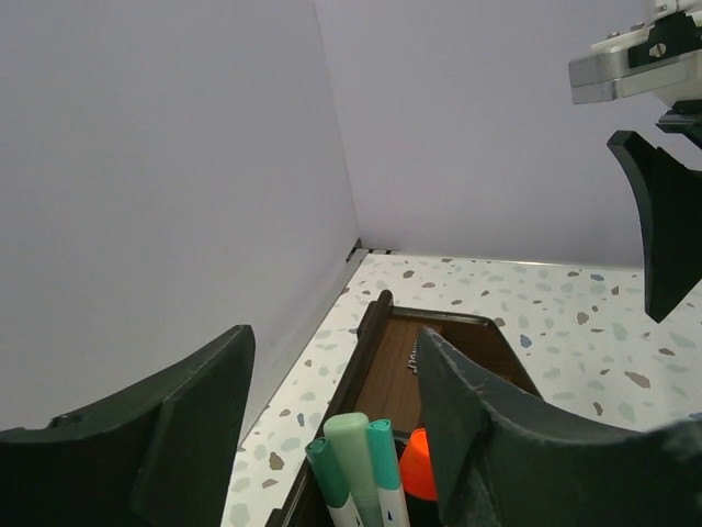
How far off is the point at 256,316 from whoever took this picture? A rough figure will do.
It's 0.47 meters away.
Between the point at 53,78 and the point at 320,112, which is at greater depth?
My answer is the point at 320,112.
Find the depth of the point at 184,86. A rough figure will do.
Somewhere near 0.35 meters.
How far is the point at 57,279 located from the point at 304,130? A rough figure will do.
~0.34 meters
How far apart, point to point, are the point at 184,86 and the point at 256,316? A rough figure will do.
roughly 0.24 meters
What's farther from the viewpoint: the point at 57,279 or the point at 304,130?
The point at 304,130 lies farther out.
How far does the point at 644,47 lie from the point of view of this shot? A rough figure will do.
0.18 meters.
